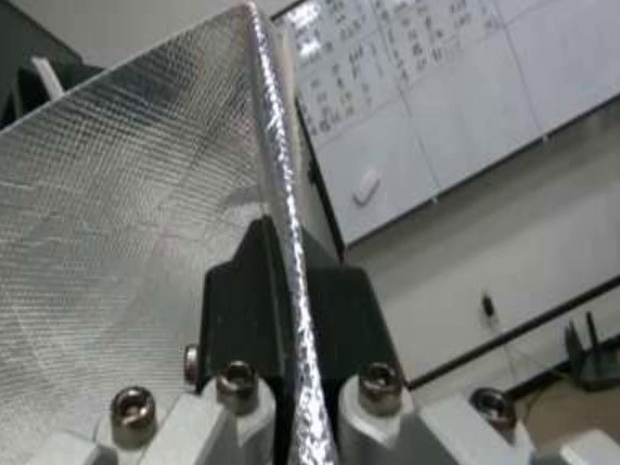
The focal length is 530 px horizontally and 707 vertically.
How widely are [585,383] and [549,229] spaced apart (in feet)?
1.920

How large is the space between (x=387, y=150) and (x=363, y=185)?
0.160m

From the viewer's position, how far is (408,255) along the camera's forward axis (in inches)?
112.23

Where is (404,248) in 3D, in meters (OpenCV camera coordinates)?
(0.483, 0.065, 2.848)

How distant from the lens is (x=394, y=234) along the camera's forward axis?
9.320ft

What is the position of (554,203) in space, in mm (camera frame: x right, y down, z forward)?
(1224, -111, 2871)

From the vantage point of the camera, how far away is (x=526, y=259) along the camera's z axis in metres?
2.876

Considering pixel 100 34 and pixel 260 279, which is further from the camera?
pixel 100 34

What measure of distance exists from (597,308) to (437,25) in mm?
1376

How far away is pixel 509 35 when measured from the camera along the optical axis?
8.061ft

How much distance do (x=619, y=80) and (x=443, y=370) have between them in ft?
4.143

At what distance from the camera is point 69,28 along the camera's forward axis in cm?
268.9

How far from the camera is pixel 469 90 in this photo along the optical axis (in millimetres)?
2462

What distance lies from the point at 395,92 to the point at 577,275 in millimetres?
1236

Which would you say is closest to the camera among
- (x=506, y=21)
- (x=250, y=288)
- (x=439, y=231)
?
(x=250, y=288)

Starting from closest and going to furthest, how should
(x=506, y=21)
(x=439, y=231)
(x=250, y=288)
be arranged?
(x=250, y=288) < (x=506, y=21) < (x=439, y=231)

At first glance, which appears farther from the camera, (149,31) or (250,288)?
(149,31)

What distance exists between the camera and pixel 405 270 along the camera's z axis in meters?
2.855

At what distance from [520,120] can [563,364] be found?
3.347 ft

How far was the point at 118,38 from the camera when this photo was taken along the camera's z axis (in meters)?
2.697

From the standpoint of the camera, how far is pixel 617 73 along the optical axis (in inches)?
98.07

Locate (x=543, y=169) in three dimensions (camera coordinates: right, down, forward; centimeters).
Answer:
(116.8, -23.9, 285.9)

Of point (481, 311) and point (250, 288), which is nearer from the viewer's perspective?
point (250, 288)
